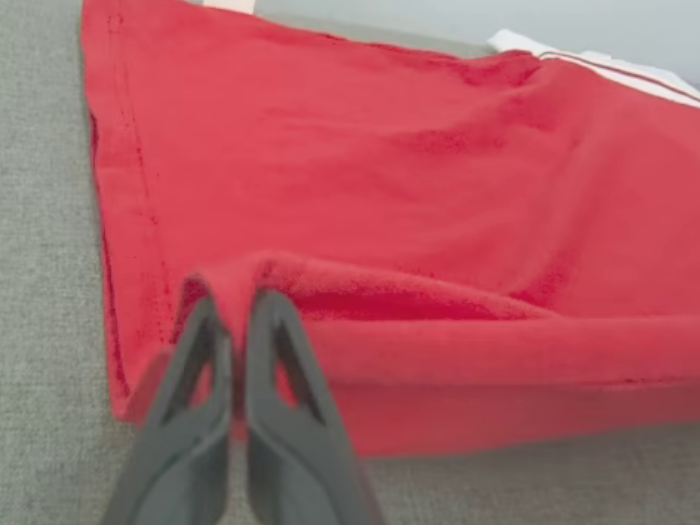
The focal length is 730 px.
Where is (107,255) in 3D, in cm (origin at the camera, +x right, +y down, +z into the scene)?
(-7.0, -0.2, 20.1)

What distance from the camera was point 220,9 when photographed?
0.322 metres

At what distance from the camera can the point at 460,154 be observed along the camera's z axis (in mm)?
302

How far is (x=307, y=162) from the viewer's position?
261 mm

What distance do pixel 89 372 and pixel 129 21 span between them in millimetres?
179

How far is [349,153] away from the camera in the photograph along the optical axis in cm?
27.3

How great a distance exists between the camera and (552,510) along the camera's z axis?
0.199 metres

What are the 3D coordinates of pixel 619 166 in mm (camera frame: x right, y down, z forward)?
(113, -42, 337)

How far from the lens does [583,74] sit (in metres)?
0.393

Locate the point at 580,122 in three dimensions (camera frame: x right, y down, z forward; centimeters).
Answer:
(10.4, -6.5, 35.7)

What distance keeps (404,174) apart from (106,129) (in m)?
0.110

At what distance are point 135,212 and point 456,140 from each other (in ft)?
0.481

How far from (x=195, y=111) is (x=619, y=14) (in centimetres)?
49.0

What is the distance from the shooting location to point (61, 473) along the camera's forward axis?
0.514ft

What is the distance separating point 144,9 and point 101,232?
0.137 metres

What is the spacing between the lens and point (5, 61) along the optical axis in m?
0.258

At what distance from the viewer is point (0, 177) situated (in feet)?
0.694
